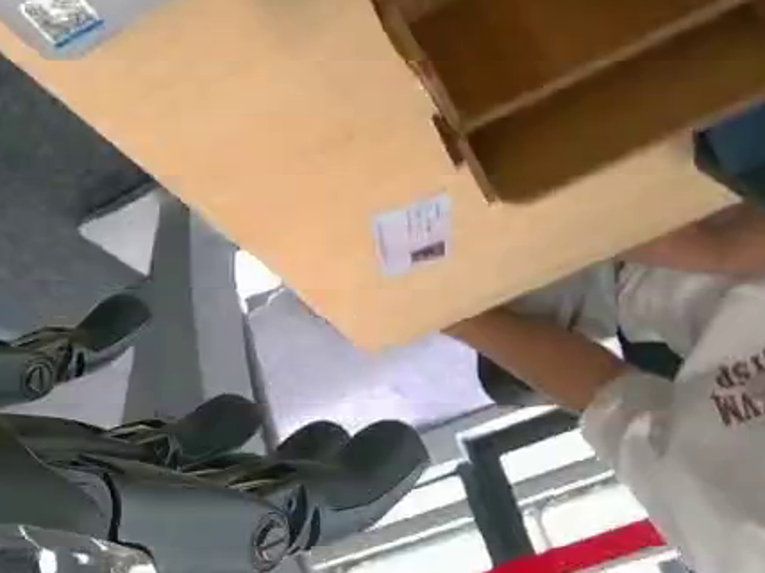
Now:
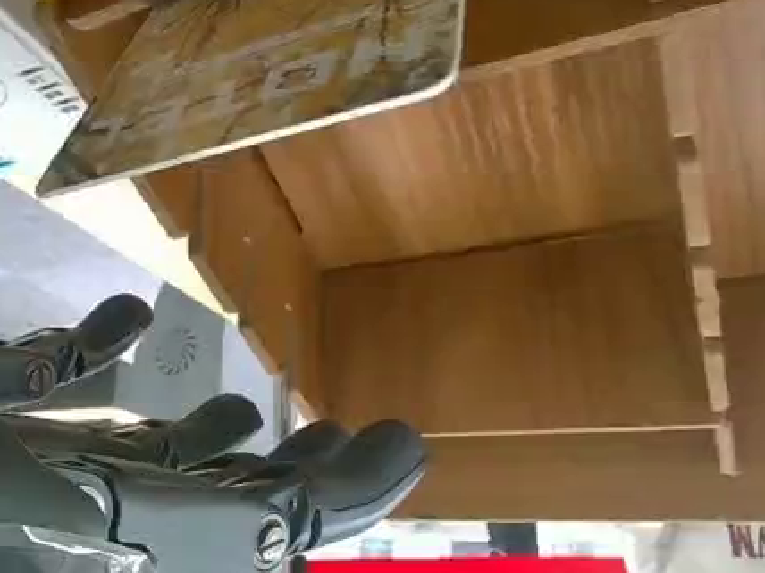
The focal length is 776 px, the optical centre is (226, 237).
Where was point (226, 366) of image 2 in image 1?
hidden
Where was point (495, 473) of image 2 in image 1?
[610, 123]
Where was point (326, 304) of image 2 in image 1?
[421, 43]
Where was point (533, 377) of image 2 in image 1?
[624, 7]
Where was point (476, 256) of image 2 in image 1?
out of view
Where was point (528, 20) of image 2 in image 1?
out of view
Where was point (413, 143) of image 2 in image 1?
out of view
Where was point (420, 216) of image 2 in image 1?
out of view
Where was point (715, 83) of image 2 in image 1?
out of view
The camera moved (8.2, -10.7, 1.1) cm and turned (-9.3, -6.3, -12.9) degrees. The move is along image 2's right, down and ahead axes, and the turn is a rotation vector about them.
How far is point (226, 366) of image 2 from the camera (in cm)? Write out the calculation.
Same point in image 1: hidden, so can't triangulate
Estimated depth ≈ 135.8 cm
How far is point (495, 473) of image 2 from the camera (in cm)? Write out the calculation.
Same point in image 1: (610, 123)
Lens distortion: small
With the camera's turn undone = (610, 123) rotated by (9.3, 6.3, 12.9) degrees = (769, 88)
Shift in y = 88 − 473 = -385 px
Pixels from centre = 88 − 237 = -149 px
Depth = (focal length × move down − pixels from centre × move ahead) / shift = (776 × (-10.7) − (-149) × 1.1) / (-385) = (-8303.2 − (-163.9)) / (-385) = -8139.3 / (-385) = 21.1 cm
